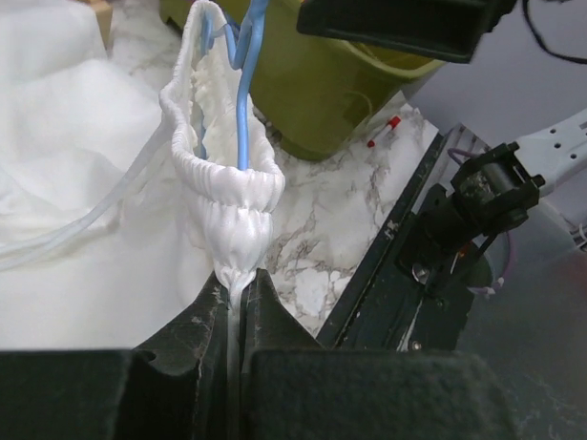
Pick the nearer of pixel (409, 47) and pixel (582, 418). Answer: pixel (409, 47)
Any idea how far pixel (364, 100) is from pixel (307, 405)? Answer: 45.4 cm
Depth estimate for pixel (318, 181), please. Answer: 53.7 cm
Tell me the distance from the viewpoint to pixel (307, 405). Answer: 3.1 cm
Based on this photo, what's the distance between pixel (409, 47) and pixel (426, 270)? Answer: 38.2 cm
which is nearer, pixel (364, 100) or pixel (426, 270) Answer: pixel (364, 100)
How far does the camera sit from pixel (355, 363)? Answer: 3.4 cm
